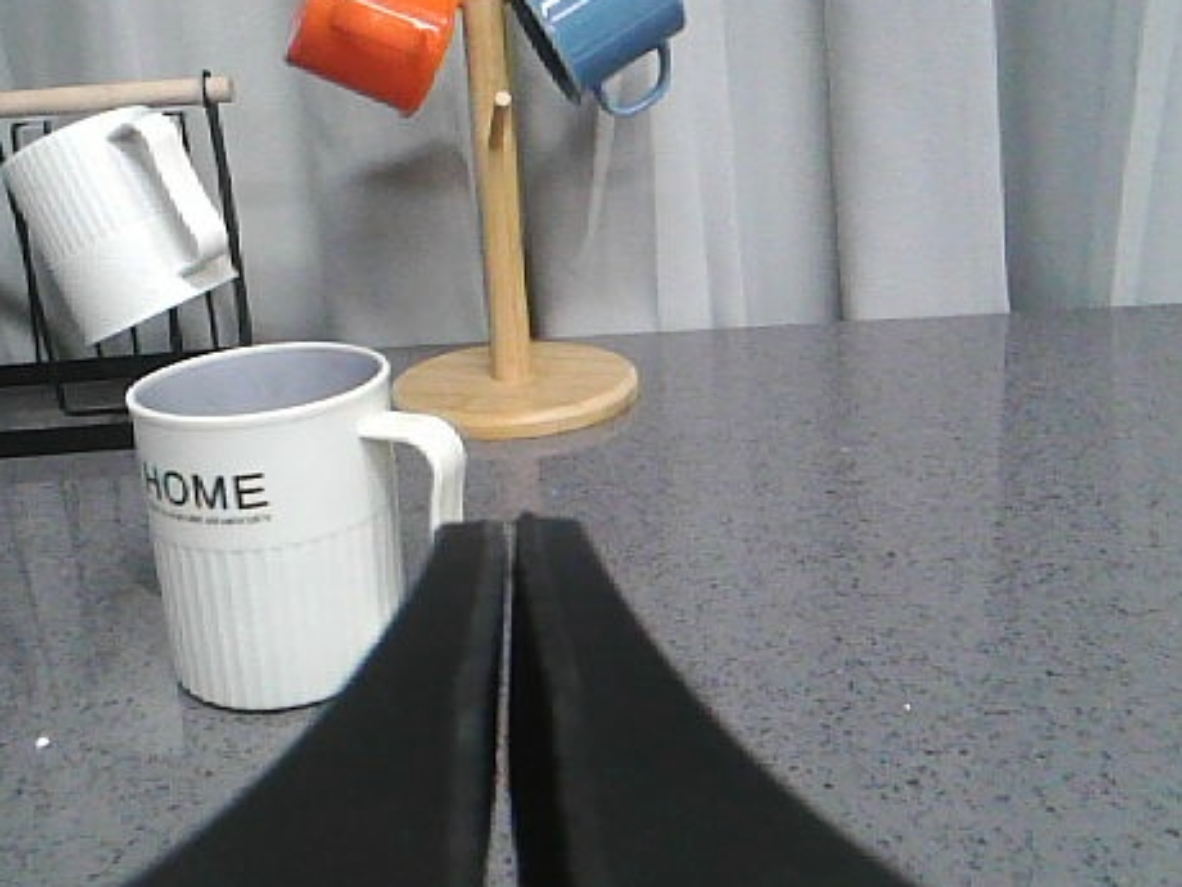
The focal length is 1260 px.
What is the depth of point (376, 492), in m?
0.39
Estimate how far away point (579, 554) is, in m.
0.10
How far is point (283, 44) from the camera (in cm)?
77.9
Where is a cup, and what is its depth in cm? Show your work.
Pixel: (276, 520)
Endpoints: (154, 547), (463, 494)
Size in the image = sqrt((463 - 154)^2 + (547 - 494)^2) = 314 px
Physical size ≈ 9.6 cm
Depth = focal length * physical size / size in the image = 1260 * 9.6 / 314 = 38.5 cm
